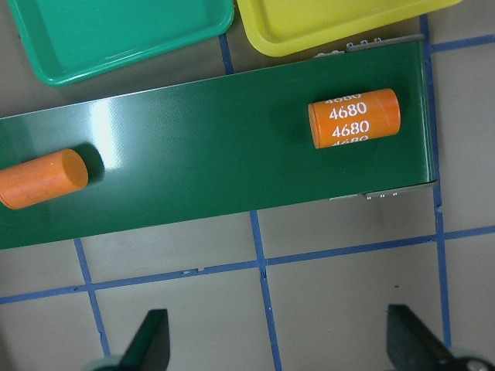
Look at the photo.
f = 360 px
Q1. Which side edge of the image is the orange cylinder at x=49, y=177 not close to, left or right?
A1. Right.

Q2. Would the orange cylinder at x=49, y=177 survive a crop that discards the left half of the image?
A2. No.

